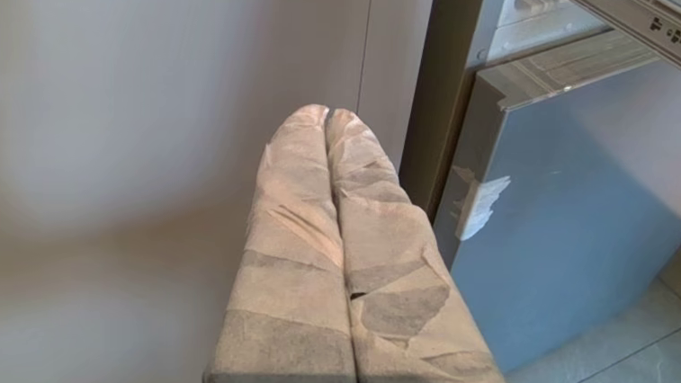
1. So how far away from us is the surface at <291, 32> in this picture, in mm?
Its depth is about 455 millimetres.
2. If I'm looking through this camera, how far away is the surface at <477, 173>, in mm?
Its depth is about 609 millimetres.
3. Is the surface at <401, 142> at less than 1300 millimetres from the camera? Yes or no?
Yes.
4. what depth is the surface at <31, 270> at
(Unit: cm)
Estimated at 48 centimetres.
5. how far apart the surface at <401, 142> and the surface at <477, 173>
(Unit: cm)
Somewhere around 8 centimetres.
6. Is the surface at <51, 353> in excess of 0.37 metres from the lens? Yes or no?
Yes.
